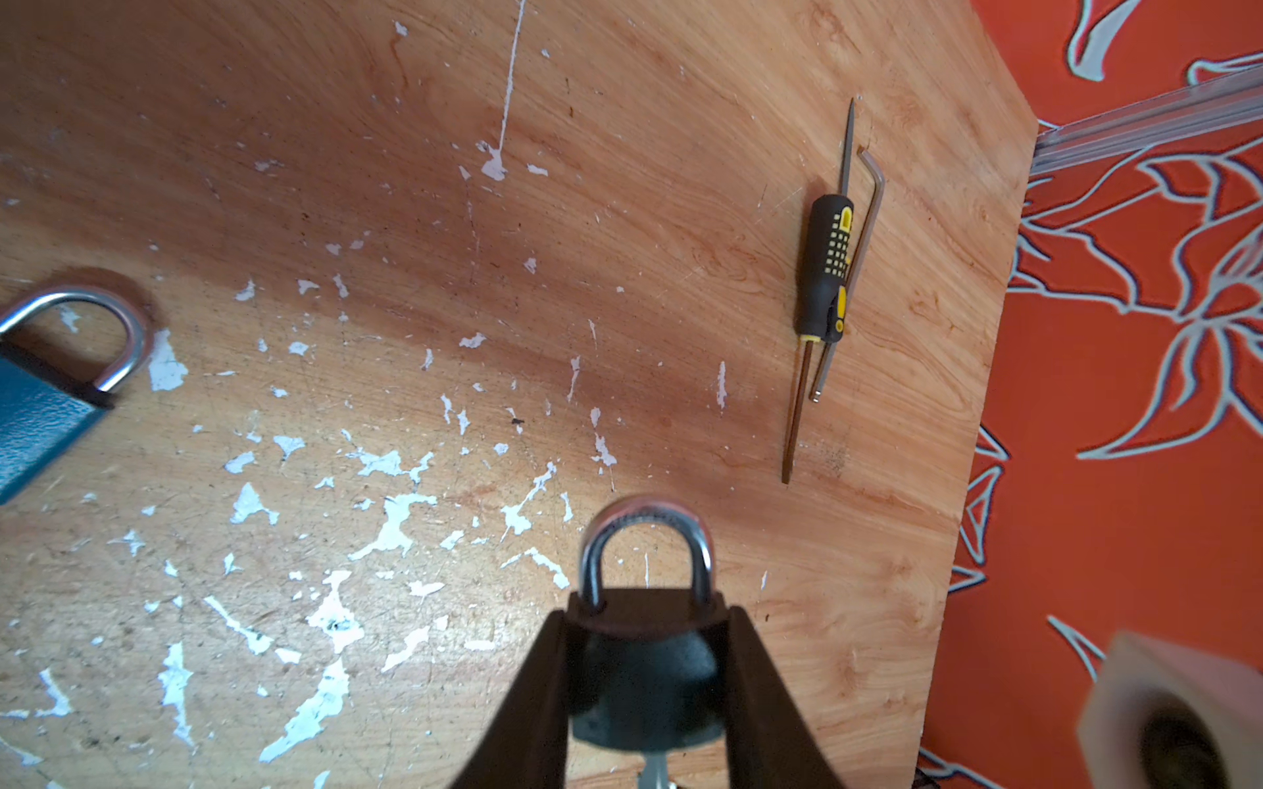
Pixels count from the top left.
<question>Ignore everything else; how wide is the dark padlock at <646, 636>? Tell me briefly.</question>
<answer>It measures about 3 cm.</answer>
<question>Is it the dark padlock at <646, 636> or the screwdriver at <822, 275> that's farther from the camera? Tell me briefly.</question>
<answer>The screwdriver is deeper.</answer>
